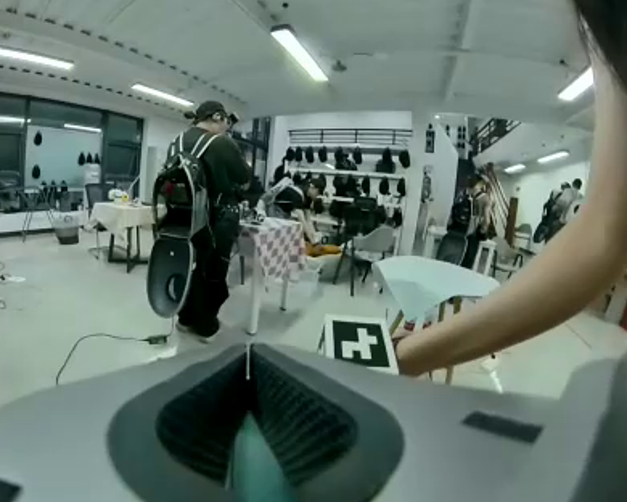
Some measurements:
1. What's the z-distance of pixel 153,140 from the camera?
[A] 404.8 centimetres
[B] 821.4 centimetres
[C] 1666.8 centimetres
[A]
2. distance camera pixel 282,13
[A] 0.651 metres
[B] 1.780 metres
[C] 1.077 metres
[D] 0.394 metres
[B]
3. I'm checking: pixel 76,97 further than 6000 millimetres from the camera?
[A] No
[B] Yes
[A]
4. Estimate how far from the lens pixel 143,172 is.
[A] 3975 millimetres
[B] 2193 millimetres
[A]
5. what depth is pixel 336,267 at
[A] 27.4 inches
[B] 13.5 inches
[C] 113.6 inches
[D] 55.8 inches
[C]
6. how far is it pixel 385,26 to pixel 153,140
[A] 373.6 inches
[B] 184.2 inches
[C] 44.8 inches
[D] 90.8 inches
[B]
